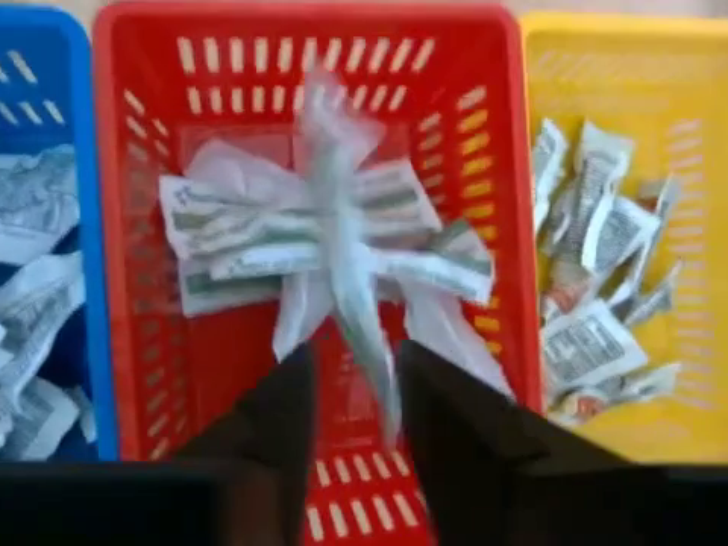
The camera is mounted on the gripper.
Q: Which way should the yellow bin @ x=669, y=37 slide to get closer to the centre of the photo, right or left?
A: left
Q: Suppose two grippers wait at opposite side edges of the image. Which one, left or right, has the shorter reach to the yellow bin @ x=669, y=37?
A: right
